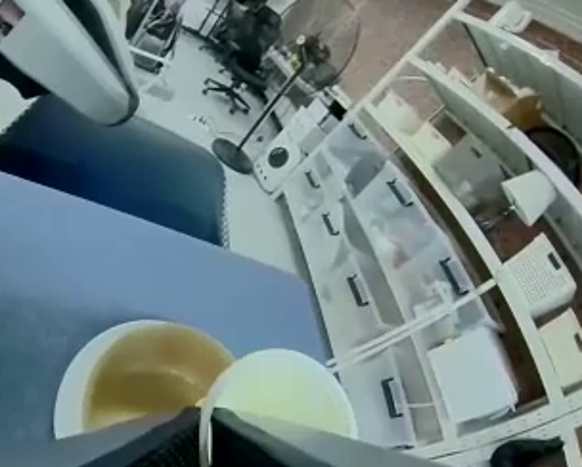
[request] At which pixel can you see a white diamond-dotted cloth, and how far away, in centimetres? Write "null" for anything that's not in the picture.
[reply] null
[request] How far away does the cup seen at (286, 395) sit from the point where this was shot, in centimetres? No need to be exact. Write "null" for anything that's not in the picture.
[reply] Around 12 cm.
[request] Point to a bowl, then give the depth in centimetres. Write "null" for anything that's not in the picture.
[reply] (134, 374), 16 cm
